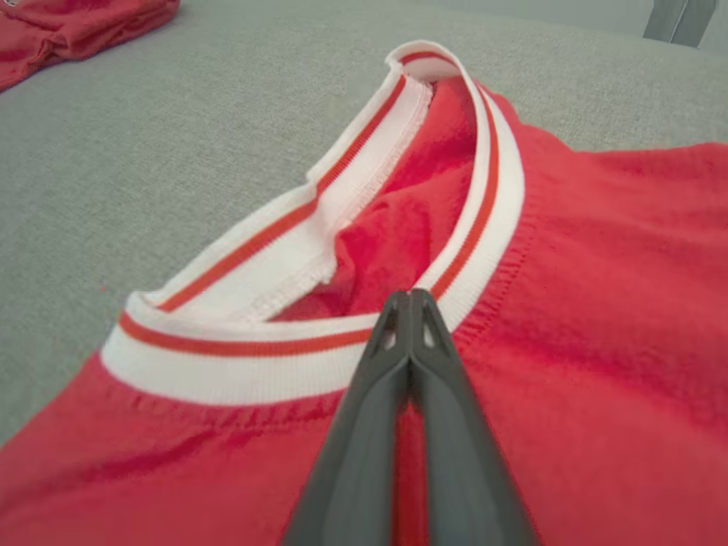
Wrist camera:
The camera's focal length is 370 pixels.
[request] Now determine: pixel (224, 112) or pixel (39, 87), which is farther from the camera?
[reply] Pixel (39, 87)
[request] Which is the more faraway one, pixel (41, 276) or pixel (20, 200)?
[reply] Pixel (20, 200)
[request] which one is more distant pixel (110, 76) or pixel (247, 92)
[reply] Pixel (110, 76)
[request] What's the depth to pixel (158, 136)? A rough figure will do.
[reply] ~21 centimeters
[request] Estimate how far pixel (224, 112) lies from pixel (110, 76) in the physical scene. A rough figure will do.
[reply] ~13 centimeters
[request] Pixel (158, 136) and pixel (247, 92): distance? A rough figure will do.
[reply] ~6 centimeters
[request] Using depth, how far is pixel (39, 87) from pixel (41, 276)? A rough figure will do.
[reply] ~22 centimeters
